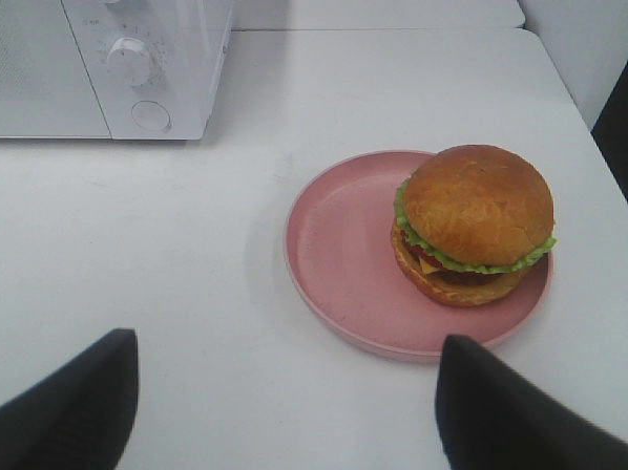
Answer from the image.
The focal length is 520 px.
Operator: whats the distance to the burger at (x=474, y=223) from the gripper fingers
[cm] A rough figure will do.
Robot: 25 cm.
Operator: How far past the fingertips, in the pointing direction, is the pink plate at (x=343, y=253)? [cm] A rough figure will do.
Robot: 30 cm.
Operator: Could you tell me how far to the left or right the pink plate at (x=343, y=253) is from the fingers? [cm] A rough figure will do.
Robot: Right: 5 cm.
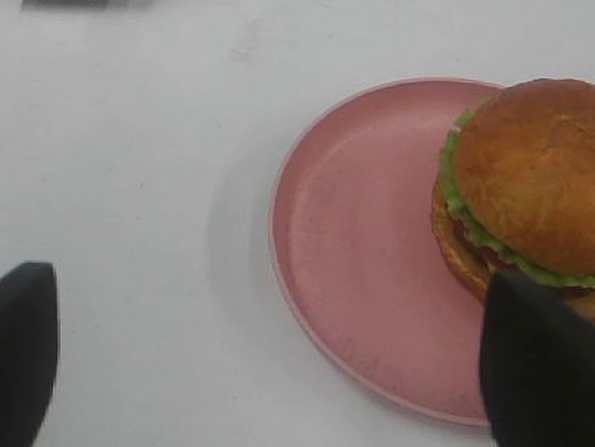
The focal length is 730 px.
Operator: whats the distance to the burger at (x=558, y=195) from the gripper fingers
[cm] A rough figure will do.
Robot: 23 cm.
